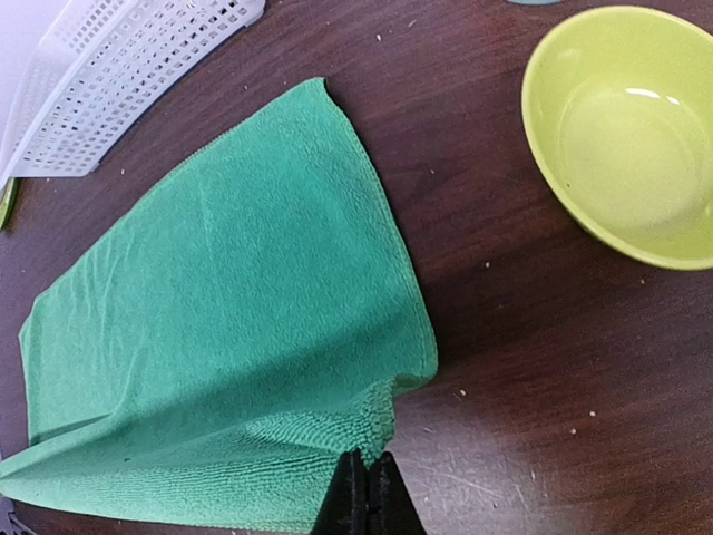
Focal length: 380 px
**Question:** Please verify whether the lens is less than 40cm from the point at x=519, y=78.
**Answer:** Yes.

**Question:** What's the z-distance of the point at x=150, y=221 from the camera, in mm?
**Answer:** The point at x=150, y=221 sits about 267mm away.

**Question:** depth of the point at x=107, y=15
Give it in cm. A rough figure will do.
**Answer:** Approximately 33cm.

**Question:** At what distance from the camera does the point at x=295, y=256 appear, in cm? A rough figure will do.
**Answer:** Estimated at 21cm.

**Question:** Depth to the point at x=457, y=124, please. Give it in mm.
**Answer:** It's roughly 185mm from the lens.

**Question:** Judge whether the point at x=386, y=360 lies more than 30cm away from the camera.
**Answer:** No.

